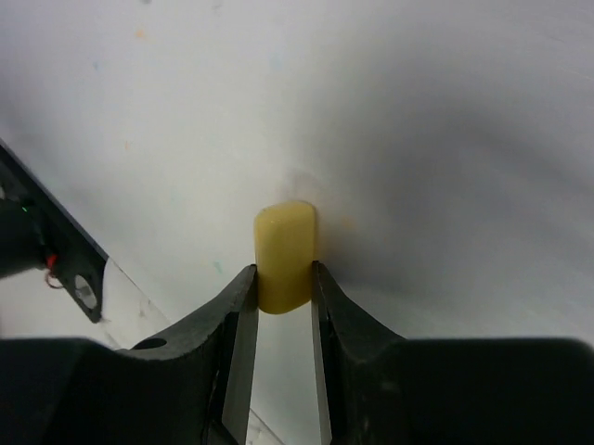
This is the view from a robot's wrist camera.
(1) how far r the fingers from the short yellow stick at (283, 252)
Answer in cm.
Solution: about 1.8 cm
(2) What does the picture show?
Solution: A black two-fingered gripper is at a small yellow block-like object over a white surface, with a dark piece of equipment at the left edge.
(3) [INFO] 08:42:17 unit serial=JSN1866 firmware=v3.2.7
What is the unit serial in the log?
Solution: The unit serial is JSN1866.
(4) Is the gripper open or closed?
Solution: It is mostly closed, with its fingertips around a small object.
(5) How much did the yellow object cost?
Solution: Can't tell from the photo.
